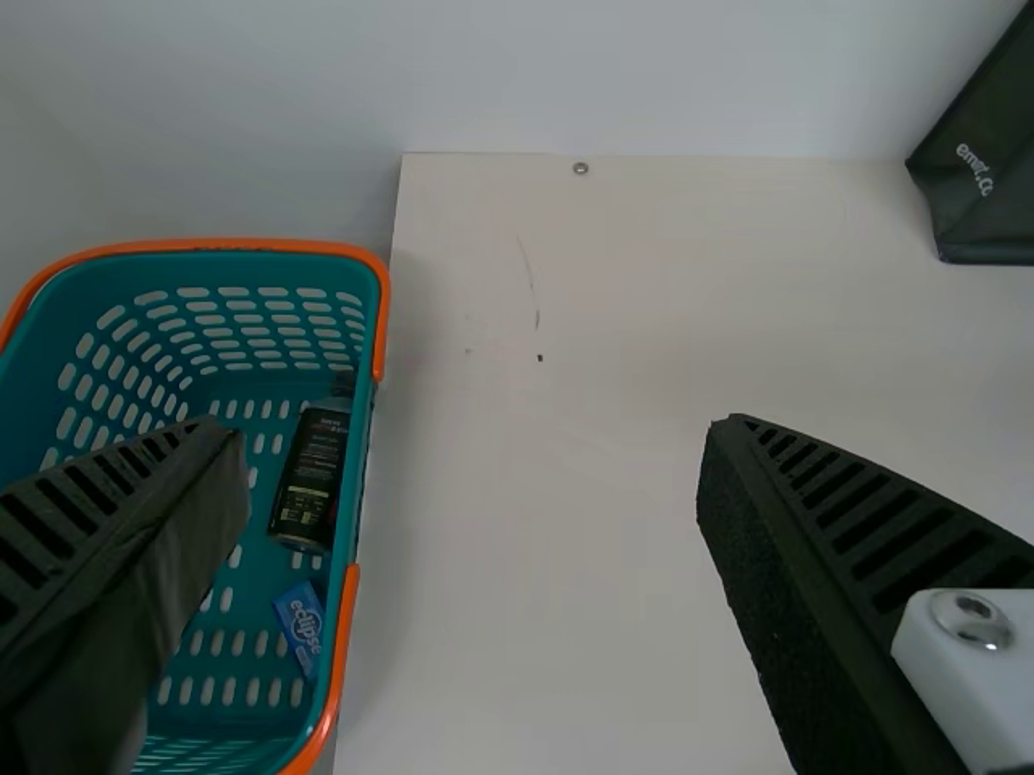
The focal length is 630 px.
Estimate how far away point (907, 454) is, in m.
0.466
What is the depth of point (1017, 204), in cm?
50.2
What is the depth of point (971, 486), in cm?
45.4
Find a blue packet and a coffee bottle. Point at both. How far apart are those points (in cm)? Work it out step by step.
Blue packet: at (298, 622), depth ≈ 52.0 cm
Coffee bottle: at (311, 472), depth ≈ 53.4 cm
Difference across the image ≈ 12.3 cm
Depth difference = 53.4 − 52.0 = 1.4 cm
Distance = √(difference across the image² + depth difference²) = √(12.3² + 1.4²) = 12.4 cm
